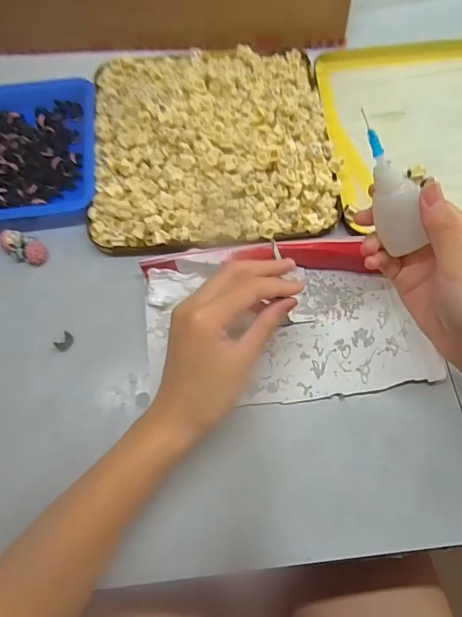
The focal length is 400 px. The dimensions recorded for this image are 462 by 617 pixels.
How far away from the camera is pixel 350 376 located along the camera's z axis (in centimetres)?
32.6

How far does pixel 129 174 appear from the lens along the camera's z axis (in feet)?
1.270

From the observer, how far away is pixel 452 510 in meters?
0.294

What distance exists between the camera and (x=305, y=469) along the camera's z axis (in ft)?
1.028

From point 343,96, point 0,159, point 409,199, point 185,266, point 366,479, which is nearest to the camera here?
point 409,199

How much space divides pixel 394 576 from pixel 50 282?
486 mm

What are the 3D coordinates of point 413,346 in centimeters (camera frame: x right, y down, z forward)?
(15.3, 3.2, 33.3)

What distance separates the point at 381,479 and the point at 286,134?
13.01 inches

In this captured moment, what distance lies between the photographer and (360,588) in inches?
17.62

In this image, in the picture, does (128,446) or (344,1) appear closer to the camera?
(128,446)

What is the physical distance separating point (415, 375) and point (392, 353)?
24 millimetres

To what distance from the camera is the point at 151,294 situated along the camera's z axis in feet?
1.151

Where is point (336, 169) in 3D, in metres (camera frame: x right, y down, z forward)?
(0.100, -0.132, 0.379)

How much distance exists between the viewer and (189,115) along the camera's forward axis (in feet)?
1.293

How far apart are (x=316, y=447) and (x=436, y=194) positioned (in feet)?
0.667

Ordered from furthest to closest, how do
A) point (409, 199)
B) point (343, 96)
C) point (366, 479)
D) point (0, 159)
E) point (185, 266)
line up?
point (343, 96), point (0, 159), point (185, 266), point (366, 479), point (409, 199)

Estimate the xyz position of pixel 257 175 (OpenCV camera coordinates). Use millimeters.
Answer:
(25, -125, 375)

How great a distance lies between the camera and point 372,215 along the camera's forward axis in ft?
0.923

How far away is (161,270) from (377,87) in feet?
1.045

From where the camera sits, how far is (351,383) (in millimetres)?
324

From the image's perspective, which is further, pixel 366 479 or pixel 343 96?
pixel 343 96

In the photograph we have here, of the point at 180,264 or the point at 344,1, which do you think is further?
the point at 344,1

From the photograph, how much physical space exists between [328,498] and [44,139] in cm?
43.5
